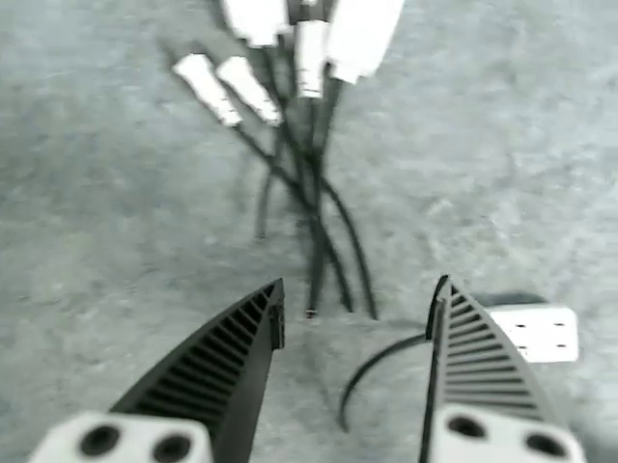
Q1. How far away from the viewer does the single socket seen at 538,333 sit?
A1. 248mm

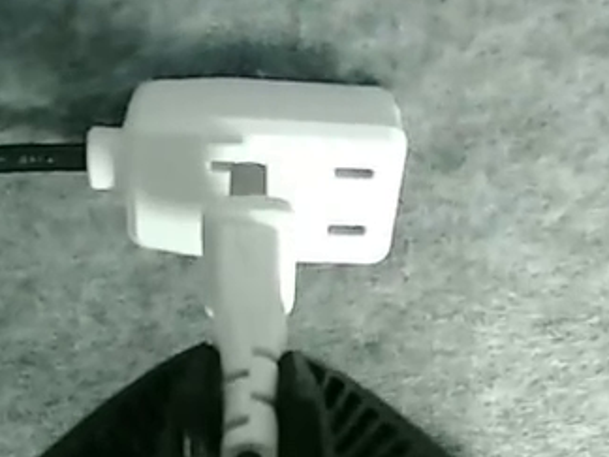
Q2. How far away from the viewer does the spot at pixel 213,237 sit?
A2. 132mm

